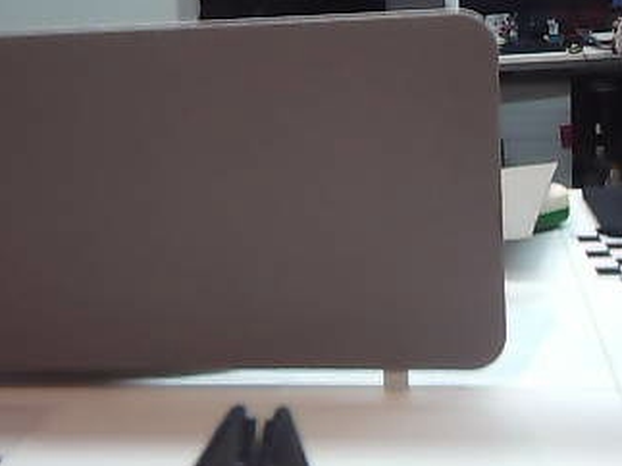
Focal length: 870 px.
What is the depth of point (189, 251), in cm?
79.1
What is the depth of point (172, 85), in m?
0.756
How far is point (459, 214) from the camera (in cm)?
75.2
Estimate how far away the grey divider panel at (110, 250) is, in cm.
83.7
